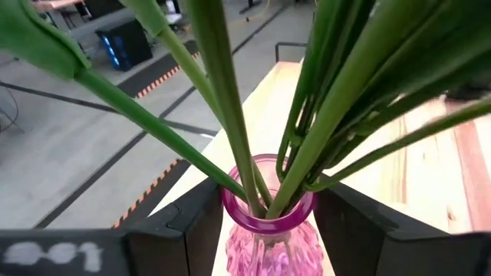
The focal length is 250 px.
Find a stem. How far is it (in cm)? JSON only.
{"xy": [97, 84], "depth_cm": 6.1}
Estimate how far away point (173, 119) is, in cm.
217.3
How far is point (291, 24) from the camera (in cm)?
348.1
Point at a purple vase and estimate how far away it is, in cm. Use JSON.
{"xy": [271, 246], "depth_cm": 10.6}
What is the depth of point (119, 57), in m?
2.92
